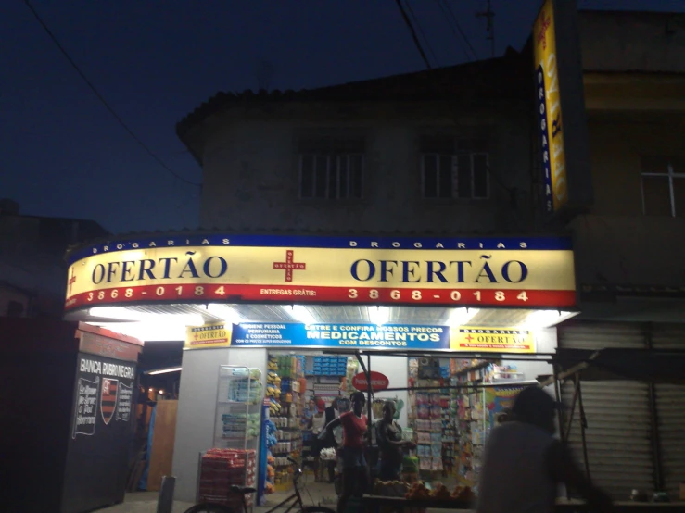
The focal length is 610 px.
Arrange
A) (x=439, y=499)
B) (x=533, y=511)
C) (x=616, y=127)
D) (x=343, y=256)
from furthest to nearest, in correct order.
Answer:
(x=616, y=127) → (x=343, y=256) → (x=439, y=499) → (x=533, y=511)

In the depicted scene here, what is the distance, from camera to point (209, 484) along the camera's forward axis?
373 inches

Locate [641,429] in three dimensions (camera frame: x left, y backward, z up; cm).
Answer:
(-505, -1034, -291)

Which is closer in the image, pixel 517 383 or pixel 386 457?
pixel 517 383

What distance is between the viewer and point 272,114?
12273 mm

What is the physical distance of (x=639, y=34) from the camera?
1123 centimetres

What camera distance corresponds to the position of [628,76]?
10.4m

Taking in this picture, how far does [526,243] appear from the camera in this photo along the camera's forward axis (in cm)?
902

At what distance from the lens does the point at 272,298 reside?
9109 mm

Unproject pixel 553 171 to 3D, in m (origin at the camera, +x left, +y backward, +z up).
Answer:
(-3.12, -9.05, 1.25)

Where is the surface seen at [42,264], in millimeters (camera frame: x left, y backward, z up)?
(12954, -26453, -340)

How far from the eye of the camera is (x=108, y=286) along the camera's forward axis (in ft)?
31.8

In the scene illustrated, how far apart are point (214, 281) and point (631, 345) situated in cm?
717

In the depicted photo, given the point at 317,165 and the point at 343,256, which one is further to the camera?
the point at 317,165

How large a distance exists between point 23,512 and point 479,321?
792 centimetres

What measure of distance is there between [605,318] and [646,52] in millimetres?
4943

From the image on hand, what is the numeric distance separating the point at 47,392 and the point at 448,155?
8.27 metres

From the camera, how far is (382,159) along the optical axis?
39.3ft

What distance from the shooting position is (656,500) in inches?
309

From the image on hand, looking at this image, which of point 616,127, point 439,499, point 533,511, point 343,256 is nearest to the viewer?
point 533,511

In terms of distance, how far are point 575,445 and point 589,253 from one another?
3.22 meters

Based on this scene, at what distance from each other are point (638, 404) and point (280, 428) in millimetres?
6669

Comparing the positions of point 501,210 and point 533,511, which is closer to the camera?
point 533,511
